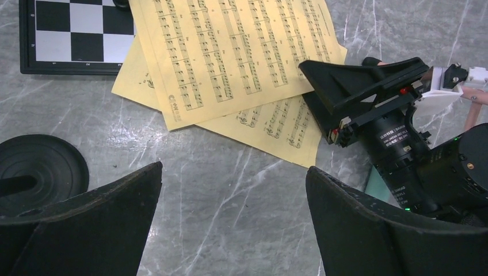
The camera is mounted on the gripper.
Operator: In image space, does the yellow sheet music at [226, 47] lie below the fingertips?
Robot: No.
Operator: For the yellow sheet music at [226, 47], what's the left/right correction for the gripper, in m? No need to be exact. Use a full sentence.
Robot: The side offset from the fingertips to the yellow sheet music at [226, 47] works out to 0.02m left.
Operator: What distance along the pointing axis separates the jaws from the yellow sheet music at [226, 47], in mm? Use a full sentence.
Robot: The forward distance from the fingertips along the gripper's pointing direction to the yellow sheet music at [226, 47] is 226mm.
